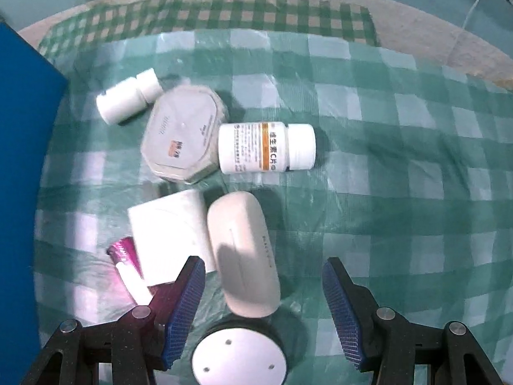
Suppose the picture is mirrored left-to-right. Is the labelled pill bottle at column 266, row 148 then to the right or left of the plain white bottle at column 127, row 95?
left
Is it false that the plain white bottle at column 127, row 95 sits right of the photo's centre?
yes
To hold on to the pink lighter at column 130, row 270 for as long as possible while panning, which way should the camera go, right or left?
left
